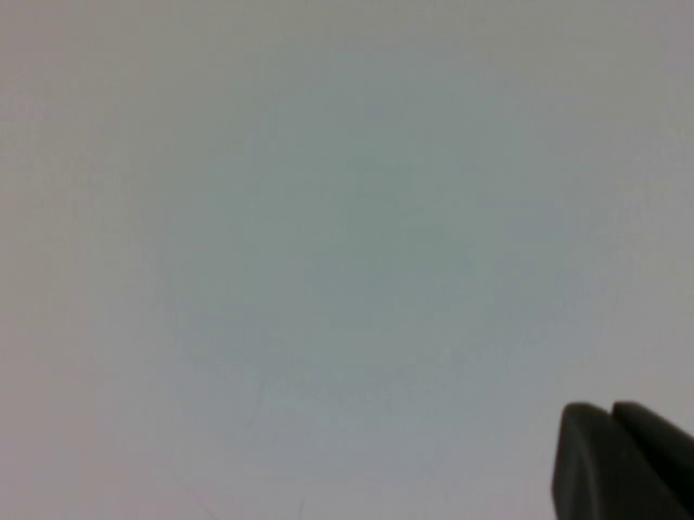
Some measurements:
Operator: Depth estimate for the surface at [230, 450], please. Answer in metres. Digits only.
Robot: 0.381
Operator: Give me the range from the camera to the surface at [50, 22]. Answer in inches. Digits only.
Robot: 13.0
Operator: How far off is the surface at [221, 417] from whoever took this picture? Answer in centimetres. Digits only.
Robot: 37.7
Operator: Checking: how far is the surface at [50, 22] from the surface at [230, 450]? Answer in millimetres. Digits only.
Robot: 248
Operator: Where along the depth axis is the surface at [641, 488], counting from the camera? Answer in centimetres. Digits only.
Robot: 8.4
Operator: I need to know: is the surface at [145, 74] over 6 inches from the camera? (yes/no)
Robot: Yes.
